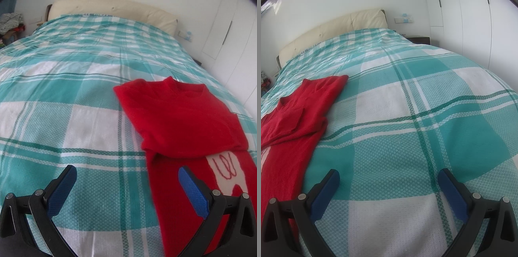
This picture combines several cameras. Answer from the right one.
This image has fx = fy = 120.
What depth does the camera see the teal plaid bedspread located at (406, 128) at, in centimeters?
13.2

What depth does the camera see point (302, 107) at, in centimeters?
19.8

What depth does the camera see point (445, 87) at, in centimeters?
15.8

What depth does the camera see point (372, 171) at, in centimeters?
10.0

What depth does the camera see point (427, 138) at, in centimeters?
11.6

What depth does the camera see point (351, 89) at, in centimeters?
22.2

